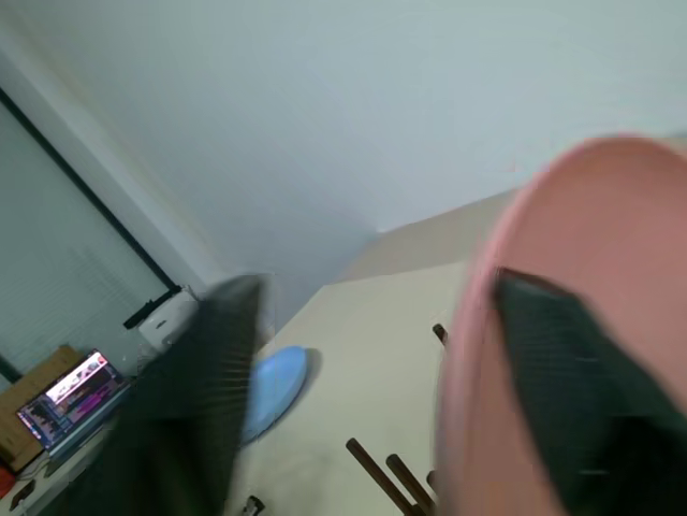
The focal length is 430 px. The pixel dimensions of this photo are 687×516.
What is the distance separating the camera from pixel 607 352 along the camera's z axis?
0.069 metres

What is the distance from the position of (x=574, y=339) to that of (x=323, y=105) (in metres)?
0.847

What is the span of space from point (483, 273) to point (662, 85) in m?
0.585

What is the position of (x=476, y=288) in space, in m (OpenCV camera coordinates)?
(0.032, 0.007, 0.098)

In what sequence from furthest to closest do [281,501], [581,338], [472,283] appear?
[281,501] → [472,283] → [581,338]

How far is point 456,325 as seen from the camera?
97mm

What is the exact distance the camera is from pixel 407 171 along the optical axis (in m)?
0.838

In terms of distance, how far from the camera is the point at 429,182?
82.3 cm

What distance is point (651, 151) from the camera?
0.144 metres

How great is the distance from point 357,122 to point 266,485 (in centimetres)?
64.4

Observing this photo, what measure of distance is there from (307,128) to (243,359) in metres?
0.887

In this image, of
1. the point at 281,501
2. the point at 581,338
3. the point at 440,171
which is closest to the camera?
the point at 581,338

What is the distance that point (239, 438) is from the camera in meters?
0.081

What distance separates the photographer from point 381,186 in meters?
0.902

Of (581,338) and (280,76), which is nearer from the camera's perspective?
(581,338)

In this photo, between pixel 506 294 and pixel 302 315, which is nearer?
pixel 506 294

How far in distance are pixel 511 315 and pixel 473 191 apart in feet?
2.418

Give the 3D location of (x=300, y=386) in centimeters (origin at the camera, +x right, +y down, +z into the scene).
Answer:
(-5.5, 18.7, 61.7)

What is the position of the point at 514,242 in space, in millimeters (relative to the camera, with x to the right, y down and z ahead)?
(46, -4, 109)

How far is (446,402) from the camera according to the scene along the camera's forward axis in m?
0.089

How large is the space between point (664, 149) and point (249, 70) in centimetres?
90.4

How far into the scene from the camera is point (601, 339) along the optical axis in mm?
71
